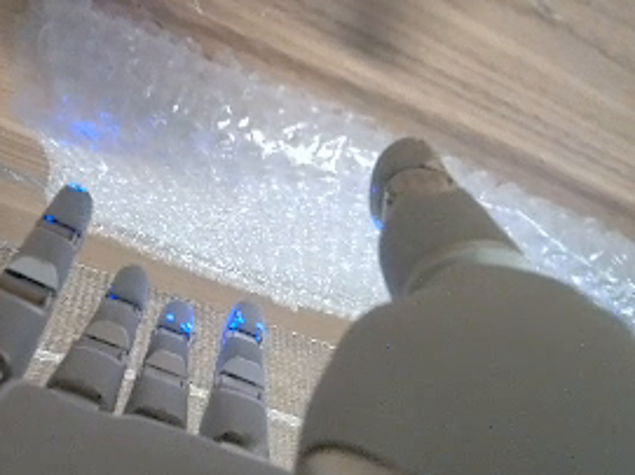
<question>Give the depth of the surface at 418,5 relative to the camera. Reply in plain English.</question>
<answer>Close to 0.139 m.</answer>
<question>Give the depth of the surface at 296,115 relative to the camera. Reply in plain English.</question>
<answer>Close to 0.174 m.</answer>
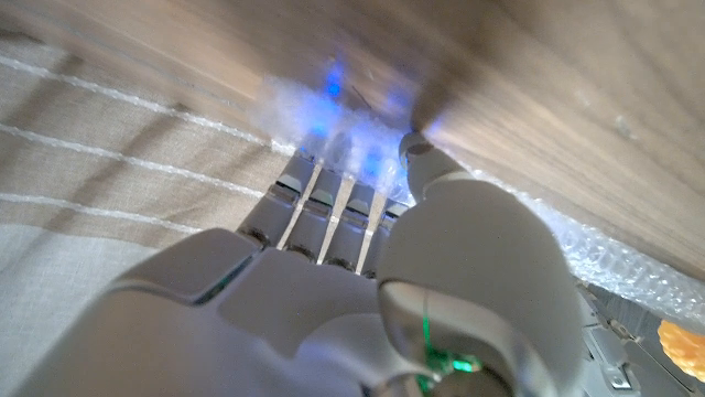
<question>Give the depth of the surface at 476,87 relative to the camera. Reply in plain English.</question>
<answer>Close to 0.083 m.</answer>
<question>Give the depth of the surface at 553,163 relative to the camera. Reply in plain English.</question>
<answer>Close to 0.111 m.</answer>
